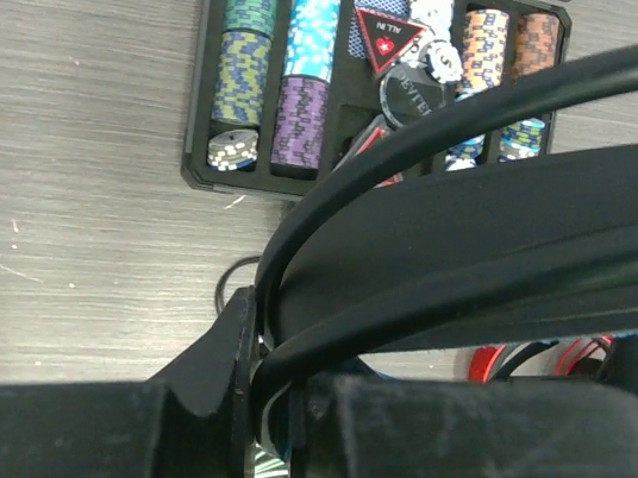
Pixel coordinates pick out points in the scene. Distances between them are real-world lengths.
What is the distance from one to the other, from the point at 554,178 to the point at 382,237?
0.030 metres

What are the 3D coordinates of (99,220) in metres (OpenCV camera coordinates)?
(-0.189, -0.016, 0.428)

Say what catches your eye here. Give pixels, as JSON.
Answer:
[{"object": "black bag", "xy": [548, 232]}]

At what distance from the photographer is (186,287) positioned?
1.495ft

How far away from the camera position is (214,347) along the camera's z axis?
9.6 centimetres

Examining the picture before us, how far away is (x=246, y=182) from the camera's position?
41.2cm

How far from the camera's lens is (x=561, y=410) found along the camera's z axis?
3.7cm

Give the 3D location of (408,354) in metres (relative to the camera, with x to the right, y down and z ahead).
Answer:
(0.089, 0.117, 0.526)

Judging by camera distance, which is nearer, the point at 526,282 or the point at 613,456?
the point at 613,456

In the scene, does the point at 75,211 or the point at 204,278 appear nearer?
the point at 75,211

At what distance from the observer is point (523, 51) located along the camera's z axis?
47.0cm

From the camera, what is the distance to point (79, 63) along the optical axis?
413mm

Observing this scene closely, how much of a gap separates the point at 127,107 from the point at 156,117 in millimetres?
25

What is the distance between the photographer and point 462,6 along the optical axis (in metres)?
0.458

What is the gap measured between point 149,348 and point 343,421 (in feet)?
1.477

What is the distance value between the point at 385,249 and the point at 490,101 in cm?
3.0

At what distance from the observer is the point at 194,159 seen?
0.399 metres

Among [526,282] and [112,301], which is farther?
[112,301]
